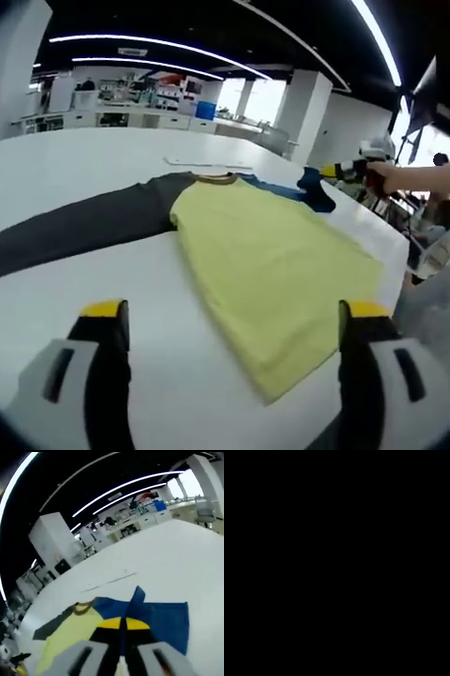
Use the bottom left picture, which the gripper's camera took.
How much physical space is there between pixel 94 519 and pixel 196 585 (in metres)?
6.540

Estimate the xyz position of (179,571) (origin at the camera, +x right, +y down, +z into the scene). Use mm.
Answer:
(201, 18, 242)

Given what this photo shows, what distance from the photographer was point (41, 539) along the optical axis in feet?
8.205

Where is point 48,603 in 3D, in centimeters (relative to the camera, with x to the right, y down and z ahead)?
(-52.7, 30.4, 63.6)

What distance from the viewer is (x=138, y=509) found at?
15.199ft

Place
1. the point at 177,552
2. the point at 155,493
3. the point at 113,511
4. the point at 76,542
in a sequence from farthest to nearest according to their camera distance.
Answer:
1. the point at 113,511
2. the point at 155,493
3. the point at 76,542
4. the point at 177,552

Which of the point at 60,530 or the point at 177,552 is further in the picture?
the point at 60,530

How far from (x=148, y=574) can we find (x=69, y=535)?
3.438m

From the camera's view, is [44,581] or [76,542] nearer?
[76,542]

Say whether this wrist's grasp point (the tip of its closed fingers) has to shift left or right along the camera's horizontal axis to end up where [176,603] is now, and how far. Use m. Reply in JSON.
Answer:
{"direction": "right", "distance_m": 0.114}

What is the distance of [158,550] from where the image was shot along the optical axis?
413mm

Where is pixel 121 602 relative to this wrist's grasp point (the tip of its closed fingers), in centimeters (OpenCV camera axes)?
(0.2, 4.6, 15.2)

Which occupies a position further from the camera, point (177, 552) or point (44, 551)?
point (44, 551)

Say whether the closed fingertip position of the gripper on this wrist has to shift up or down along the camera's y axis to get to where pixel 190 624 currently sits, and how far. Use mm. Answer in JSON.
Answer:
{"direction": "down", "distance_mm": 47}

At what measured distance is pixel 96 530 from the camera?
224.5cm

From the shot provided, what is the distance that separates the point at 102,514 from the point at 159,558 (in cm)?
625.5

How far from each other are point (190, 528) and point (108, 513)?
6.049m

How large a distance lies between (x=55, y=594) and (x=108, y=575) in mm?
570

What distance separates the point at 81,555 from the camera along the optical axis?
3.151 metres

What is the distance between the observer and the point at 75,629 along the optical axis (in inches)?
10.05

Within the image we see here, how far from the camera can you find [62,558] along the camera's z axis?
265.3 centimetres

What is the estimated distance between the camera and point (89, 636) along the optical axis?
20.5cm

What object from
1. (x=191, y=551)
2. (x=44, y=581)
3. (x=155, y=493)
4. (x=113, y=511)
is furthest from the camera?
(x=113, y=511)

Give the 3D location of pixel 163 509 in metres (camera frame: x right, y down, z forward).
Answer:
(1.120, -1.292, 1.775)

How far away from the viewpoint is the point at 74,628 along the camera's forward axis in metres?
0.262

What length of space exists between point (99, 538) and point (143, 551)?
1.962 meters

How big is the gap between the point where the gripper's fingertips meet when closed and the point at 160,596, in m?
0.137
